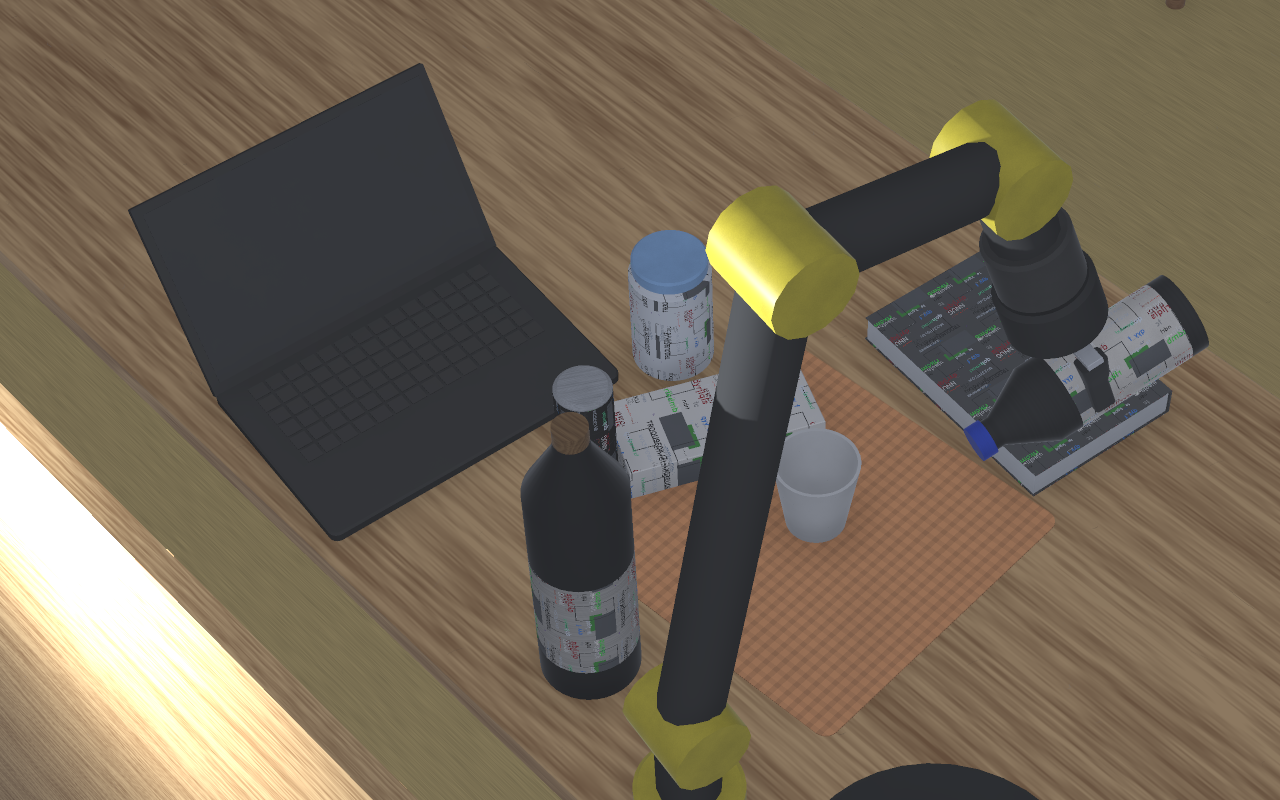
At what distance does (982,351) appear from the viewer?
8.048ft

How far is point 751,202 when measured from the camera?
174.6 centimetres

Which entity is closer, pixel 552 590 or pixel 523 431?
pixel 552 590

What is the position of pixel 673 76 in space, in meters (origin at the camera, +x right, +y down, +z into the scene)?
(0.035, -0.338, 2.757)

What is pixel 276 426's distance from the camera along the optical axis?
8.041 ft

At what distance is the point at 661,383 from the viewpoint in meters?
2.483

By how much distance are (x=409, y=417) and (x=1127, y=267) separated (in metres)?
1.368

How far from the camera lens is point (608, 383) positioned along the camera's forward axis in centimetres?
230.7

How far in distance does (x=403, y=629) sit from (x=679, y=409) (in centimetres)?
32.6

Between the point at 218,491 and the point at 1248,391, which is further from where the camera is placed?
the point at 218,491

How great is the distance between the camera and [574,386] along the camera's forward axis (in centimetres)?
230.6

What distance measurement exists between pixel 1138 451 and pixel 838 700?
0.390 metres

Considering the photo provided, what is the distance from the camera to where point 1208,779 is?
7.149 ft

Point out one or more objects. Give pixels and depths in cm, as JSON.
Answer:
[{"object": "bottle", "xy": [1058, 388], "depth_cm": 204.8}, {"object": "cup", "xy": [817, 483], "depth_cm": 237.3}]

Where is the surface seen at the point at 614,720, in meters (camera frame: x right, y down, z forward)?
(-0.022, 0.272, 2.239)

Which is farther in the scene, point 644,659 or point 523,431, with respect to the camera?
point 523,431

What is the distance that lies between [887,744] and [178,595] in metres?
0.726

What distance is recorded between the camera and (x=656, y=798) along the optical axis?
84.53 inches
